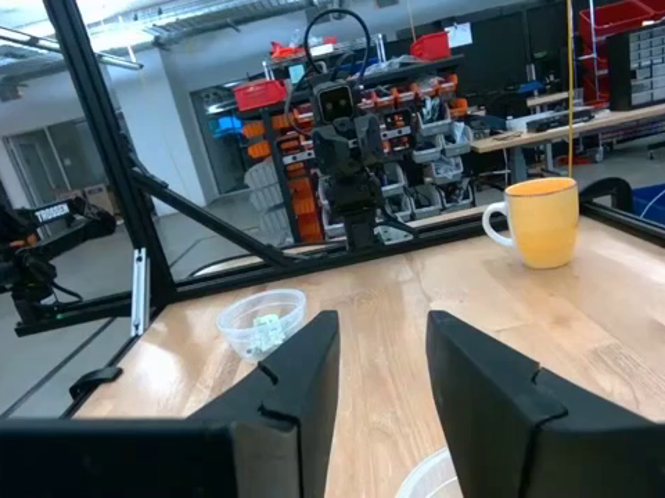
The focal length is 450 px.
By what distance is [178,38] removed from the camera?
4.984 meters

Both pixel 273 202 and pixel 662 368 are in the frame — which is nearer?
pixel 662 368

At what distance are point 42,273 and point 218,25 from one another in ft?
16.183

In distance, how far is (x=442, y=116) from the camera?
210.6 cm

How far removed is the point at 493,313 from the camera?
0.489 m

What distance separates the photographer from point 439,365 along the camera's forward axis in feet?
0.307

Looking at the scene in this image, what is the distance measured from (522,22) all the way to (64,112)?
15.610 ft

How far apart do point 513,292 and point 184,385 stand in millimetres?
390

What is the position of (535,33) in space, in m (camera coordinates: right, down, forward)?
(1.739, -1.845, 3.798)

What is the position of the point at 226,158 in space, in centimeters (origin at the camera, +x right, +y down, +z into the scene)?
(-125.7, -107.5, 533.2)

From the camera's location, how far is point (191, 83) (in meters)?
5.155

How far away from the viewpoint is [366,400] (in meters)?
0.395

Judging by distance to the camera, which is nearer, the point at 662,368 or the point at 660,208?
the point at 662,368

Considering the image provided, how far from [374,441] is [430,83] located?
1982 millimetres

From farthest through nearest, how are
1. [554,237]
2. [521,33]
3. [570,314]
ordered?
[521,33], [554,237], [570,314]

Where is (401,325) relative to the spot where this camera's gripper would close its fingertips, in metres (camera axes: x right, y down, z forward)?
(0.067, 0.069, 0.402)

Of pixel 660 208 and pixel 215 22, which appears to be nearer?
pixel 660 208

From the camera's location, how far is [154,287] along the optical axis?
74.8 cm

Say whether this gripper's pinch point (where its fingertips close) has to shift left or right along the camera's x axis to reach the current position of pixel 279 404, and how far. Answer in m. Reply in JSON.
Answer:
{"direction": "left", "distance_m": 0.019}

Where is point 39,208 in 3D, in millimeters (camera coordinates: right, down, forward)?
(-538, -75, 821)

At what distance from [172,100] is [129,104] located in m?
0.488

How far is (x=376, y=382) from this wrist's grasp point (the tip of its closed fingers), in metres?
0.327

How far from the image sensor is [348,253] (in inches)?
29.60

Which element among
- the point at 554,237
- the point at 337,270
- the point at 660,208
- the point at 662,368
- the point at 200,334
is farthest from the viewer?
the point at 660,208

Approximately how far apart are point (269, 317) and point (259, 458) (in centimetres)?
50.4

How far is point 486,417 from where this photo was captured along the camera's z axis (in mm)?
72

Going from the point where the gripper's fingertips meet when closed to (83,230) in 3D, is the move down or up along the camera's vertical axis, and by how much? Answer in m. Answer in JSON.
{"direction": "up", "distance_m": 0.056}
